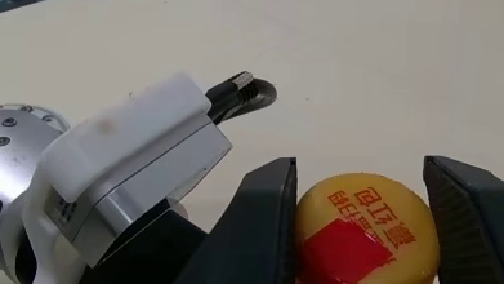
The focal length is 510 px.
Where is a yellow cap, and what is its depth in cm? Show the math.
Position in the image: (368, 238)
Endpoints: (300, 261), (438, 263)
Span in the image = sqrt((438 - 300)^2 + (263 - 261)^2) = 138 px
Real span ≈ 2.3 cm
Depth = focal length * real span / span in the image = 510 * 2.3 / 138 = 8.5 cm
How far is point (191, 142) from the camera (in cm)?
12.9
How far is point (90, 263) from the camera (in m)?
0.13
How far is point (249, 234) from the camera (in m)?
0.07
